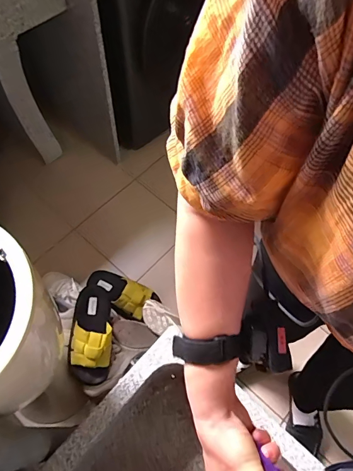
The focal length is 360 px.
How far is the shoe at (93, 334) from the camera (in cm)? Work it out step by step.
Edge pixels: (95, 286), (86, 385)
Physical size across the line of sight ≈ 27.1 cm
Apparent size = √((95 - 86)² + (385 - 286)²) = 99 px
Depth = focal length × physical size / apparent size = 360 × 27.1 / 99 = 98.5 cm
